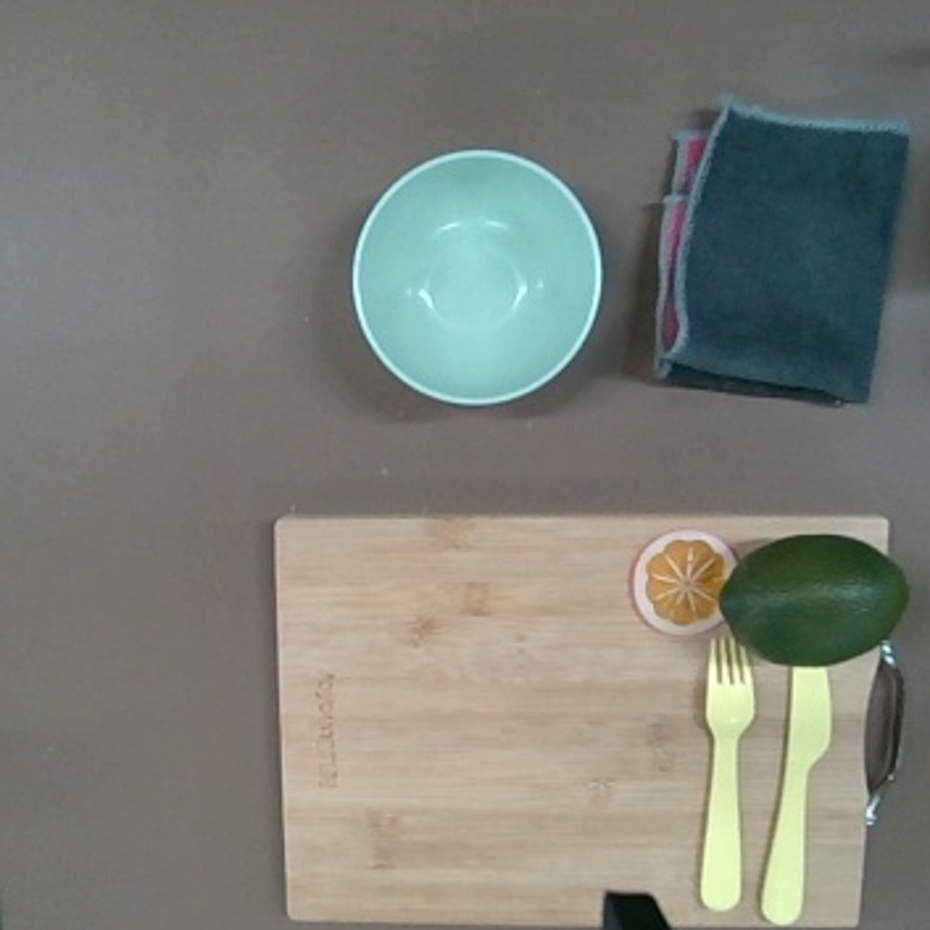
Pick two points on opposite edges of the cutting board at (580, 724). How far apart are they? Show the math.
Physical size ~ 23.8 cm
Edge pixels: (580, 517), (580, 926)
Apparent size = 926 - 517 = 409 px
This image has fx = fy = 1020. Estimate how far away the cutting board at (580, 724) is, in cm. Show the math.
Depth = focal length * physical size / apparent size = 1020 * 23.8 / 409 = 59.4 cm
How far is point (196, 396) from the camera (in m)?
0.566
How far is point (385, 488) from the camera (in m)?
0.568
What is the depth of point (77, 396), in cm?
57.0
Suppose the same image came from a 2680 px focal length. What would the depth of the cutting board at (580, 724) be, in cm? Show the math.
Depth = focal length * physical size / apparent size = 2680 * 23.8 / 409 = 156.0 cm
